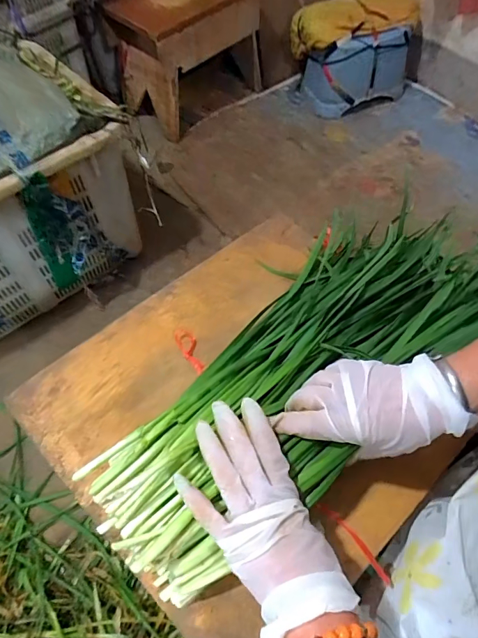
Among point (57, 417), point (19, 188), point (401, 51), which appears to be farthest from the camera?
point (401, 51)

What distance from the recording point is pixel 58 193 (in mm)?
862

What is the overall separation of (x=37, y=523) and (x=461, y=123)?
1621 mm

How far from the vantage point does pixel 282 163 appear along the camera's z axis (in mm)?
1353

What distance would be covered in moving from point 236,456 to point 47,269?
2.704 feet

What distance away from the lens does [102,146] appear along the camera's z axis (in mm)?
869

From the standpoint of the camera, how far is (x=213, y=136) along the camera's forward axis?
1350mm

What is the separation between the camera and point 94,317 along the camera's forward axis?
1071mm

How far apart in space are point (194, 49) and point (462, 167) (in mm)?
835

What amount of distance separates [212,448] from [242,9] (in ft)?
4.186

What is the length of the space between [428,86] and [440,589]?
60.42 inches

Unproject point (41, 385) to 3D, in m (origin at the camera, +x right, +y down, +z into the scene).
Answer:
(-0.219, 0.078, 0.449)

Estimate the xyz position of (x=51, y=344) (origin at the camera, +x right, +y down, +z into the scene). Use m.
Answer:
(-0.480, 0.074, 1.055)

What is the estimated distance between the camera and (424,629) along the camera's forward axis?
311mm

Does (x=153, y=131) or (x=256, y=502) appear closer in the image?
(x=256, y=502)

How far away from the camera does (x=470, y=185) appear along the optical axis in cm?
126.4

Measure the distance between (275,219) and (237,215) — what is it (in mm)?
650

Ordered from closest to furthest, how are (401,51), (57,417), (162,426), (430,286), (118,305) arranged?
(162,426)
(57,417)
(430,286)
(118,305)
(401,51)

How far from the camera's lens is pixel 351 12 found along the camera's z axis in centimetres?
122.8

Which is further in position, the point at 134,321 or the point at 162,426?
the point at 134,321

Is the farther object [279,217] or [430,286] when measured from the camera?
[279,217]

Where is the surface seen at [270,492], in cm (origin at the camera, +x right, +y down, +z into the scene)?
(2.4, 13.3, 29.1)

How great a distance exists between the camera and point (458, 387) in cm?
29.9
